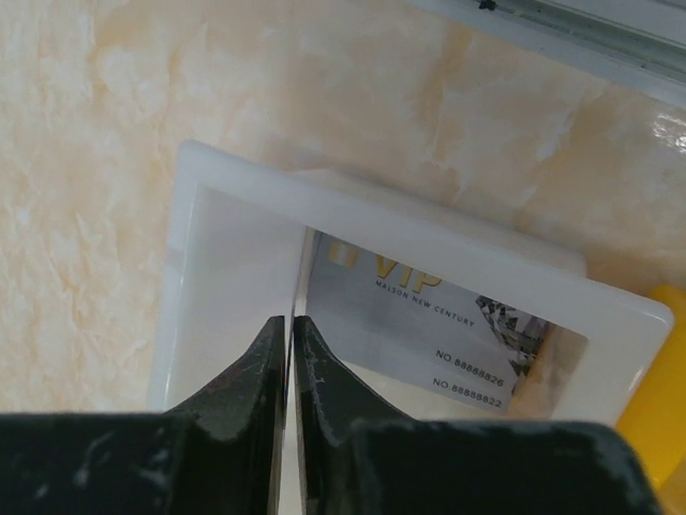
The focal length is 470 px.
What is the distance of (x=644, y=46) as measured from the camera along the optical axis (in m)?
0.16

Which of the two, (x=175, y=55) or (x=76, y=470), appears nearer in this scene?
(x=76, y=470)

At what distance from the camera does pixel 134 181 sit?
0.25 metres

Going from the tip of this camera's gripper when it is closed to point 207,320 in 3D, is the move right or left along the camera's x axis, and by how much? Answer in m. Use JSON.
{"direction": "left", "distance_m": 0.029}

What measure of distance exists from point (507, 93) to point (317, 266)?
0.09 meters

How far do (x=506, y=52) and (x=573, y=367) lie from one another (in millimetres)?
109

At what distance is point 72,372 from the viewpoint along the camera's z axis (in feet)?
1.03

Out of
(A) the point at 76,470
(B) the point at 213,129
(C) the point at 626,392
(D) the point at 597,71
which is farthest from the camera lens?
(B) the point at 213,129

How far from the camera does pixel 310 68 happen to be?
190 millimetres

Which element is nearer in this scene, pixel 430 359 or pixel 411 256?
pixel 411 256

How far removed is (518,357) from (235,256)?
0.10 m

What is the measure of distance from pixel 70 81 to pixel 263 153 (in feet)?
0.46

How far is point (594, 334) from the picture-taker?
0.10m

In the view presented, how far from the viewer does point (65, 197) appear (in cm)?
27.7

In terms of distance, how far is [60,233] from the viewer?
11.31 inches

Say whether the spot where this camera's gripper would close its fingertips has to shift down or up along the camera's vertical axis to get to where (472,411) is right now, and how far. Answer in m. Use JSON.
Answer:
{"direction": "down", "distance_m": 0.037}

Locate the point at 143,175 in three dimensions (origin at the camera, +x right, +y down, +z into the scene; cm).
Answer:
(-10.9, -4.5, 24.4)

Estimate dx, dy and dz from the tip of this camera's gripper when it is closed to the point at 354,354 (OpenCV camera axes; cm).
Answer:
(2.1, 1.9, 4.7)

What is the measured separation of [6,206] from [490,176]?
32.2cm

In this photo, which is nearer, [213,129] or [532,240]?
[532,240]

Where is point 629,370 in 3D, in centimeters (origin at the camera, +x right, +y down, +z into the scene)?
(5.5, 2.2, 9.3)

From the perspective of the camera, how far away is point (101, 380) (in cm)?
30.1

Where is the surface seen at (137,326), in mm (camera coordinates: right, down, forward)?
(-125, 42, 272)

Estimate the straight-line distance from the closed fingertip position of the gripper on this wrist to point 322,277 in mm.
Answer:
47

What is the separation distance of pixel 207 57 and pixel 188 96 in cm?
2.1

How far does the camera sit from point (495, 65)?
0.530 feet

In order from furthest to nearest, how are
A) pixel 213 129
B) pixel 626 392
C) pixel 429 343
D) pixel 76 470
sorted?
pixel 213 129 > pixel 429 343 > pixel 626 392 > pixel 76 470
